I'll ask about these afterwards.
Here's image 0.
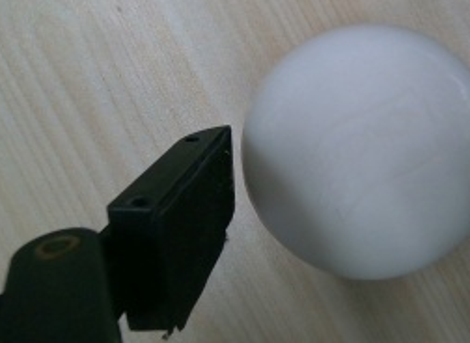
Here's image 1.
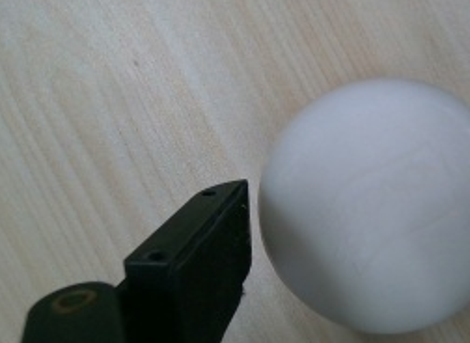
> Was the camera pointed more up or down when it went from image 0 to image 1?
up
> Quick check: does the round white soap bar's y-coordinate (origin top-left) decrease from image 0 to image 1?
no
